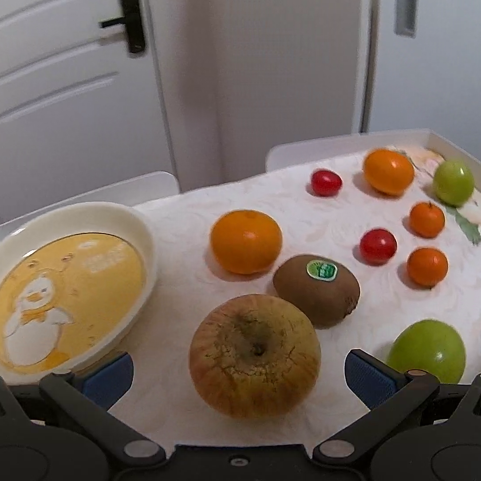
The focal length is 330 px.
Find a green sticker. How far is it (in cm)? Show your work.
Location: (321, 270)
Edges: (306, 266), (336, 274)
Apparent span = sqrt((336 - 306)^2 + (274 - 266)^2) = 31 px
True span ≈ 2.2 cm
Distance from the camera = focal length * true span / apparent span = 330 * 2.2 / 31 = 23.4 cm
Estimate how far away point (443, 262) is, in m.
0.233
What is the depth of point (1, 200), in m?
1.008
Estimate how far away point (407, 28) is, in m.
0.339
